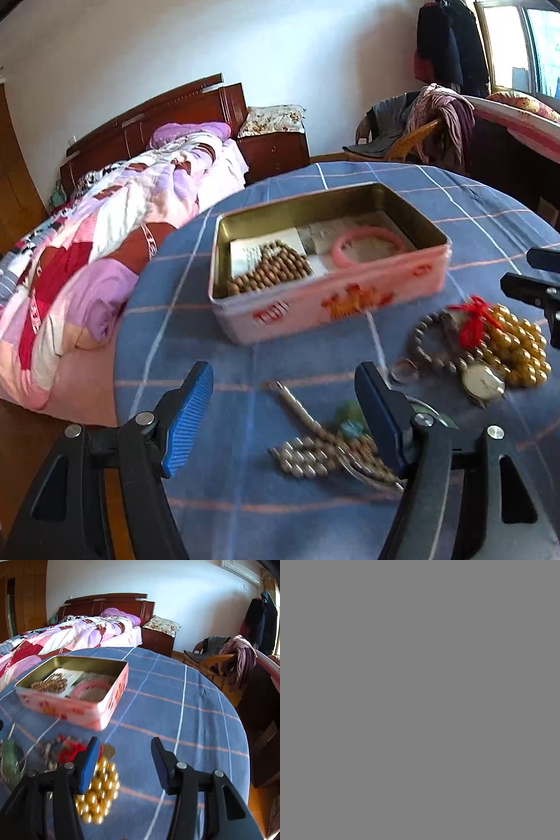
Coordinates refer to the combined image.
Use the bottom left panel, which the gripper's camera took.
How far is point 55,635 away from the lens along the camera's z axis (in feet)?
2.238

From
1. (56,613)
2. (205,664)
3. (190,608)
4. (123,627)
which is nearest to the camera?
(205,664)

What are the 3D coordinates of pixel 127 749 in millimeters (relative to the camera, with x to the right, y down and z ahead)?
(-14, 64, 160)

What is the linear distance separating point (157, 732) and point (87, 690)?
155mm

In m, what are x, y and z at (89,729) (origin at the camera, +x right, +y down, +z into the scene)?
(-0.072, 0.042, 0.176)

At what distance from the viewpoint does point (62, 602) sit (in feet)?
6.578

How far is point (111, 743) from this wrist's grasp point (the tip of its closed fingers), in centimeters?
4.6

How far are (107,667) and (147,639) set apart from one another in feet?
6.114

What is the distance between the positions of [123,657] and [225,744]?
13.35 inches

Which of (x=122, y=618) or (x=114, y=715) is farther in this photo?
(x=122, y=618)

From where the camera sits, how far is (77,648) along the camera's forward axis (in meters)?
0.651

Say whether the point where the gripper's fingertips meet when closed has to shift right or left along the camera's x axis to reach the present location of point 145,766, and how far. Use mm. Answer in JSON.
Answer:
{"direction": "right", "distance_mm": 24}

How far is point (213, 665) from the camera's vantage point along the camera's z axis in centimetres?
94.6

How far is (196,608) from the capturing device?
166.7 cm

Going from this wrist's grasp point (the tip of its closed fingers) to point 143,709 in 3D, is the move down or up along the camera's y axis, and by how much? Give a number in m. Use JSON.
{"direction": "up", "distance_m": 0.027}

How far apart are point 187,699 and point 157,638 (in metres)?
1.864

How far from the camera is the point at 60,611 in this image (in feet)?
6.534

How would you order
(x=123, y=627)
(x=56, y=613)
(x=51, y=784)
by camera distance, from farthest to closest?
(x=56, y=613) > (x=123, y=627) > (x=51, y=784)

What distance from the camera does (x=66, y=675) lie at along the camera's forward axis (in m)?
0.276

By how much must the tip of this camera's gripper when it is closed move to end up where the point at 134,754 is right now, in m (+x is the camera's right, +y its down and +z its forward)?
(0.009, 0.025, 0.029)

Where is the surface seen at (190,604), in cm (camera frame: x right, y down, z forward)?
(88.7, -157.9, 166.6)

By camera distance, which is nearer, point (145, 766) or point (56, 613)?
point (145, 766)

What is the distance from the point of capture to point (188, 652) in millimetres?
1184

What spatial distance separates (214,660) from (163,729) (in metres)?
0.901

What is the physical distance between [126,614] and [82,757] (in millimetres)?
2100

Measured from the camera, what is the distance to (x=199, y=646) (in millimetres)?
1235

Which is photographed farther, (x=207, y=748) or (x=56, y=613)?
(x=56, y=613)
